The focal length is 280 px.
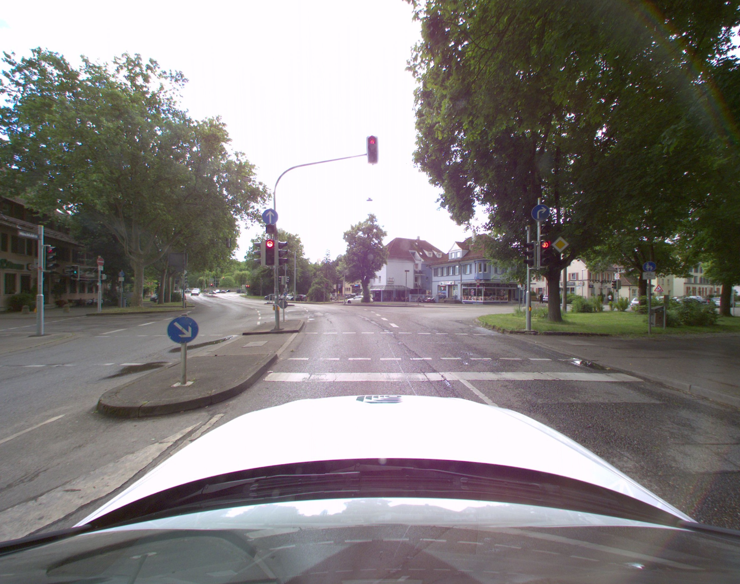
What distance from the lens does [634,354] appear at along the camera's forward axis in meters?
6.88

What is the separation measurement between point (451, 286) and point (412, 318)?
35.9 m

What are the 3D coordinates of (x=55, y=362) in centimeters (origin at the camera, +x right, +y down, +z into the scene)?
(-732, 164, 634)

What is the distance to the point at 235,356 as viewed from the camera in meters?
5.99

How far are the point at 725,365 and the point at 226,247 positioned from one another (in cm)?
3974

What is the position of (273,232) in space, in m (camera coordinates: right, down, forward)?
(-3.62, -2.02, 9.84)

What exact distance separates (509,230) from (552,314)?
16.1ft

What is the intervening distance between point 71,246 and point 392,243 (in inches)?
1929

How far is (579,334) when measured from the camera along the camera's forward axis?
413 inches

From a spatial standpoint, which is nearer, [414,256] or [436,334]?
[436,334]

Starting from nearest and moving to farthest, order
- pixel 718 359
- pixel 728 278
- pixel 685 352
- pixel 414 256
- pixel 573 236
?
pixel 718 359, pixel 685 352, pixel 573 236, pixel 728 278, pixel 414 256

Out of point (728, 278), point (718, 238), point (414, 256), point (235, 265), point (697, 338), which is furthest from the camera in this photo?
point (414, 256)

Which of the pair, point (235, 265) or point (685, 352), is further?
point (235, 265)

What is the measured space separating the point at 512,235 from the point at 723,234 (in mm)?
11034

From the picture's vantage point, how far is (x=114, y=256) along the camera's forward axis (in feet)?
90.1

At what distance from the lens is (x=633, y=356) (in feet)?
21.8

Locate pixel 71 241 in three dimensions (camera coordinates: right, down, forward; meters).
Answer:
(-31.70, -5.04, 28.93)

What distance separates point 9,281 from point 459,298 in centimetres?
5024

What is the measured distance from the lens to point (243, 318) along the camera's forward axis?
659 inches

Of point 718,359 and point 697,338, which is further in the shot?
point 697,338

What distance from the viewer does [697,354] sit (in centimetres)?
711

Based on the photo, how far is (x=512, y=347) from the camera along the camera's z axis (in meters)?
7.79

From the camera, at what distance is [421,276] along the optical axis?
6055cm
